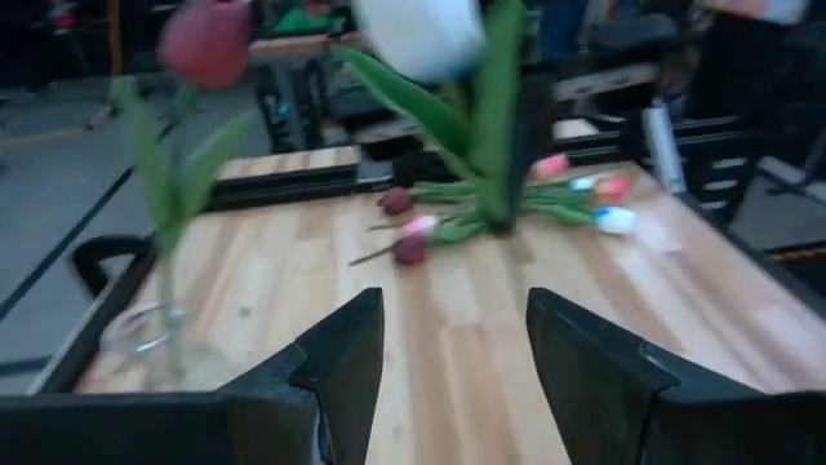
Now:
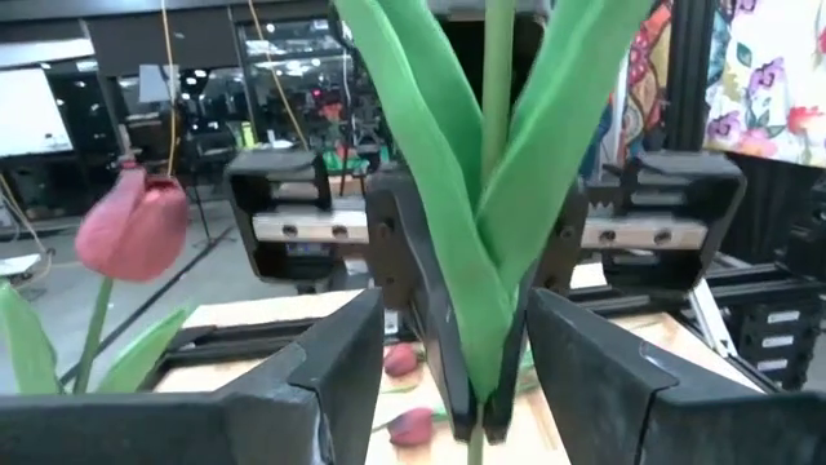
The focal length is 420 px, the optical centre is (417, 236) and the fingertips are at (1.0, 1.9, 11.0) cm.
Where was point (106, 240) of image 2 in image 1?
[193, 45]
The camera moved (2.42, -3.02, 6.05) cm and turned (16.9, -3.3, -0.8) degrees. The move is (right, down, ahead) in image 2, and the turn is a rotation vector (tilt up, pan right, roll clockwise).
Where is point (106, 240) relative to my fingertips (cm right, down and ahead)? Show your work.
Same point in image 1: (193, 45)
Lens distortion: small
Without the rotation = (193, 45) rotated by (-16.9, 3.3, 0.8) degrees = (241, 181)
Parallax in x = 241 - 106 = 135 px
Pixels from centre = 241 - 417 = -176 px
Depth = (focal length × move right - pixels from centre × move ahead) / parallax = (420 × 2.42 - (-176) × 6.05) / 135 = (1016.4 - (-1064.8)) / 135 = 2081.2 / 135 = 15.4 cm
Right of the camera ≈ -11.6 cm
Down from the camera ≈ 0.2 cm
Offset = (right, down, depth) - fingertips = (-11.6, 0.2, 15.4) - (1.0, 1.9, 11.0) = (-12.6, -1.7, 4.4) cm
Between the fingers? no
